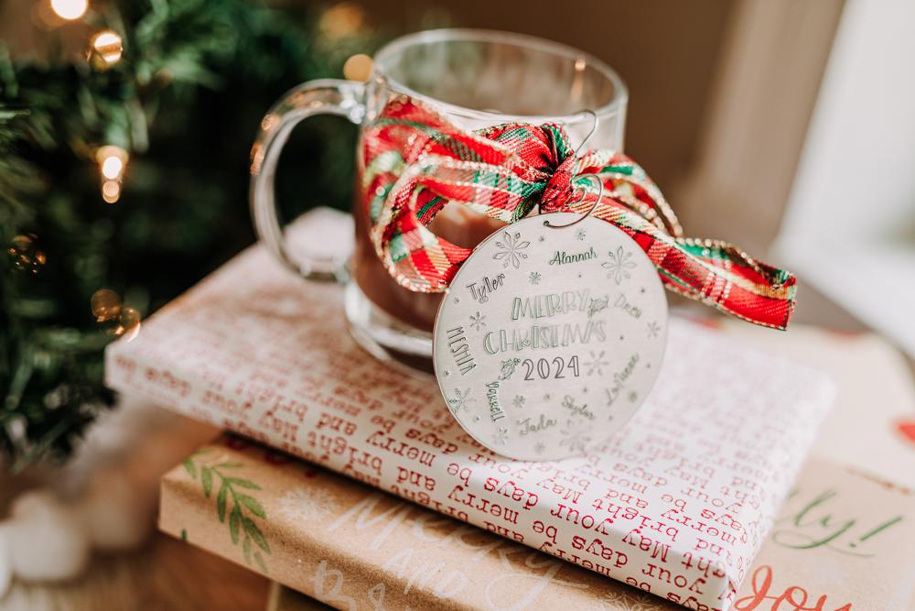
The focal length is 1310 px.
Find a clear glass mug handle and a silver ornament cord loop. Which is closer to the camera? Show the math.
Clear glass mug handle: pixel (270, 156), depth ≈ 46.9 cm
Silver ornament cord loop: pixel (579, 200), depth ≈ 40.9 cm
Compare the depths: 40.9 < 46.9
Closer to the camera: silver ornament cord loop
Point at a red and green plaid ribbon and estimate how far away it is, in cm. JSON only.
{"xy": [545, 180], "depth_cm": 40.9}
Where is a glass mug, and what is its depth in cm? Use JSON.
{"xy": [468, 103], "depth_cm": 50.0}
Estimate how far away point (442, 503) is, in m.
0.42
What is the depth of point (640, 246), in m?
0.42
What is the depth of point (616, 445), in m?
0.44
